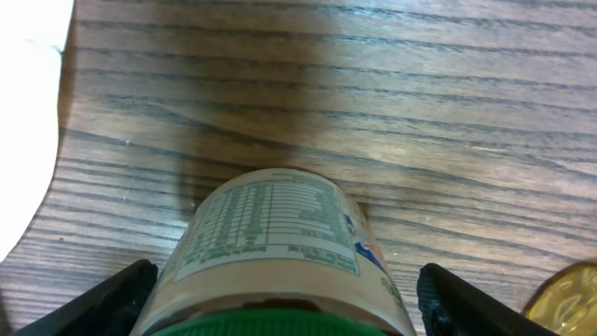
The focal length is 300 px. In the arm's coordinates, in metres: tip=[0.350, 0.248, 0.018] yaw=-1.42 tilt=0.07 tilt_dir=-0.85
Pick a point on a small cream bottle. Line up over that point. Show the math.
Small cream bottle: at (270, 224)
Where the gripper would land: (291, 234)
Offset right in the image ≈ -0.006 m
Offset up in the image ≈ 0.027 m
Image right, in the arm's axes = (cos(yaw), sin(yaw)) = (cos(-1.42), sin(-1.42)) = (0.150, -0.989)
Image up, in the arm's axes = (-sin(yaw), cos(yaw)) = (0.989, 0.150)
Move = offset right × image right + offset up × image up = -0.006 × (0.150, -0.989) + 0.027 × (0.989, 0.150) = (0.026, 0.010) m
Goal = tip + move = (0.350, 0.248) + (0.026, 0.010) = (0.376, 0.258) m
Length of the move = √(0.026² + 0.010²) = 0.028 m
Lined up to begin with (within 0.02 m)? 0.028 ≥ 0.02, so no
